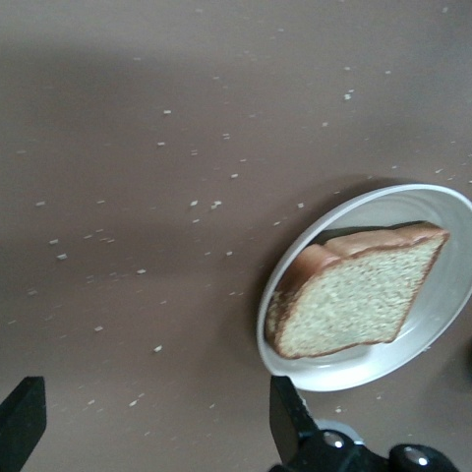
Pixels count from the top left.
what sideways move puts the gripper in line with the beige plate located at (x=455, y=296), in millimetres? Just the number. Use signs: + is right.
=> 250
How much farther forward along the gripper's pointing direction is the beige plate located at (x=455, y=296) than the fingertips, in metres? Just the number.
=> 0.169
